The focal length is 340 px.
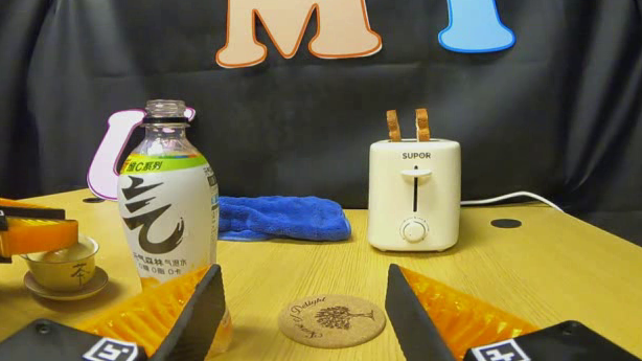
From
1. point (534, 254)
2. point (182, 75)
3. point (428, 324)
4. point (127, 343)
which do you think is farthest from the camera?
point (182, 75)

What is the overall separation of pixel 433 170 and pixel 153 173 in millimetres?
344

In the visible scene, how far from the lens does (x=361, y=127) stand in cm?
68.9

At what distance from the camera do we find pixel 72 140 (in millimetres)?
858

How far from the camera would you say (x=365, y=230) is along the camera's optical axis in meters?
0.575

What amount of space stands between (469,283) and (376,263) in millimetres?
129

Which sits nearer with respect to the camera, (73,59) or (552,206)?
(552,206)

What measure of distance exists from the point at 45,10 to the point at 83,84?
0.431m

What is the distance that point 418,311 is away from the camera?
107 millimetres

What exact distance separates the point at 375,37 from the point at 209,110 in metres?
0.429

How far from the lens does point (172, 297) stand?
0.375ft

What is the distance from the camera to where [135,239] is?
0.179m

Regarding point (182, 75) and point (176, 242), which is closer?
point (176, 242)

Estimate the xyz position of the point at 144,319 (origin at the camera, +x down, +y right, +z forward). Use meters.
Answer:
(0.057, -0.059, 0.095)

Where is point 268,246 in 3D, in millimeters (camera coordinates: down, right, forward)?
(115, -78, 495)

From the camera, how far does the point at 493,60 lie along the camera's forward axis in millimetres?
585

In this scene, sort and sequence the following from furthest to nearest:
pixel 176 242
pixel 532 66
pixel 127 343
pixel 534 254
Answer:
1. pixel 532 66
2. pixel 534 254
3. pixel 176 242
4. pixel 127 343

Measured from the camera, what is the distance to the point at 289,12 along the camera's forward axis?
2.156 feet

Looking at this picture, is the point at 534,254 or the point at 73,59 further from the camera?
the point at 73,59

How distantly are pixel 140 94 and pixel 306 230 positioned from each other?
0.625 m

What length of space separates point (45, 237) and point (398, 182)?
415 millimetres

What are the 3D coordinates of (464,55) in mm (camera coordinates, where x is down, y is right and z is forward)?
(-279, 301, 599)

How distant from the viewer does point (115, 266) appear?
0.363 metres
